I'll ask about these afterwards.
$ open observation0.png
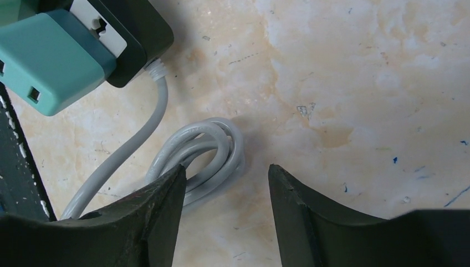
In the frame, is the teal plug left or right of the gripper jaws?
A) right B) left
B
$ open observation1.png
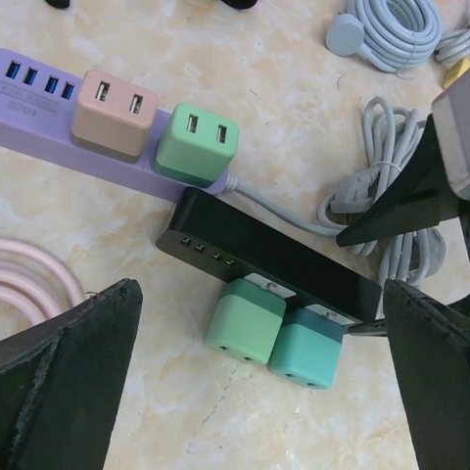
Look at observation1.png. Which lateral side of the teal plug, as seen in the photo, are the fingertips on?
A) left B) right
A
